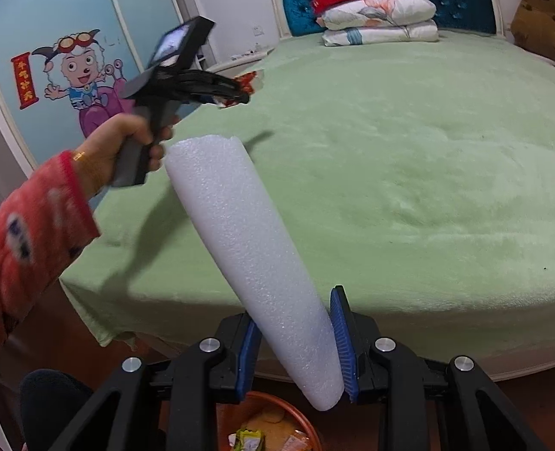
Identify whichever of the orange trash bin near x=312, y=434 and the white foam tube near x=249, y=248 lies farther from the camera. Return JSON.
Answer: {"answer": "orange trash bin"}
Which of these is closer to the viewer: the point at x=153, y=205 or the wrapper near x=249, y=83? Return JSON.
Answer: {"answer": "wrapper near x=249, y=83"}
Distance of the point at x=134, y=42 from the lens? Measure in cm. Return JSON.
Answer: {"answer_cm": 115.2}
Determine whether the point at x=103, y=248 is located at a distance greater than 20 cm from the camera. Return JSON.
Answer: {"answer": true}
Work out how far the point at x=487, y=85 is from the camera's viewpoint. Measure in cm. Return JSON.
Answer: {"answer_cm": 42.9}
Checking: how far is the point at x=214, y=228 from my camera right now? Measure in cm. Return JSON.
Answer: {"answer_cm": 8.4}
